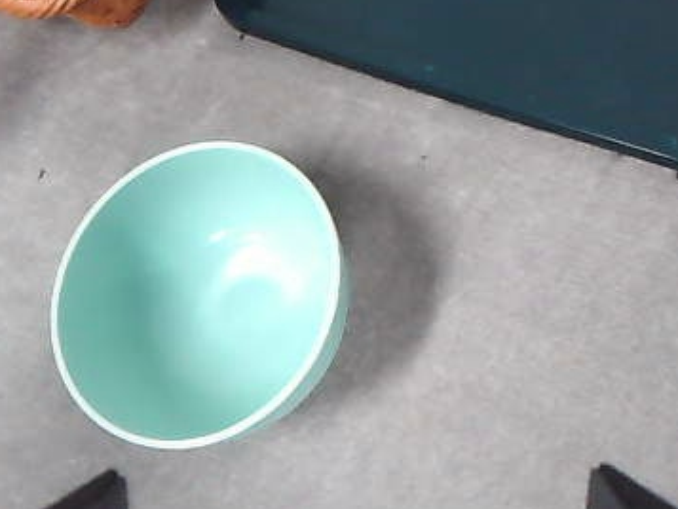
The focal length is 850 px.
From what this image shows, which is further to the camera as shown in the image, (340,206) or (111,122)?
(111,122)

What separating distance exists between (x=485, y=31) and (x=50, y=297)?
0.237 metres

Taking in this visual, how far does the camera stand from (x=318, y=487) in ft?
1.111

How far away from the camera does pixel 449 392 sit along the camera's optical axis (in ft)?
1.095

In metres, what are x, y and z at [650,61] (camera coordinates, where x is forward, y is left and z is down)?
(0.348, -0.126, -0.078)

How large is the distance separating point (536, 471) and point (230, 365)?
13.3 cm

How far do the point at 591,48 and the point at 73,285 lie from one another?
0.232 m

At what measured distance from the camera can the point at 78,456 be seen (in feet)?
1.244

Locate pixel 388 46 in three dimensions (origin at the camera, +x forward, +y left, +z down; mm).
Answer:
(392, -22, -94)

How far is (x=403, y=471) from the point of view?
32.9 cm

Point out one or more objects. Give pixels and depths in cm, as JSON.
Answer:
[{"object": "green bowl", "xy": [200, 293], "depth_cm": 37.5}]

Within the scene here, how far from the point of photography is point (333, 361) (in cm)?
35.5

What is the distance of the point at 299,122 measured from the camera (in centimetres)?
40.0

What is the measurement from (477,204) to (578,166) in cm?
4.3

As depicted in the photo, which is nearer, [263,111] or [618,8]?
[618,8]

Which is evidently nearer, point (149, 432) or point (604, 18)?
point (149, 432)

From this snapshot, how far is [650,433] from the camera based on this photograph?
11.99 inches

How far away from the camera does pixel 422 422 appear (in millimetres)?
334
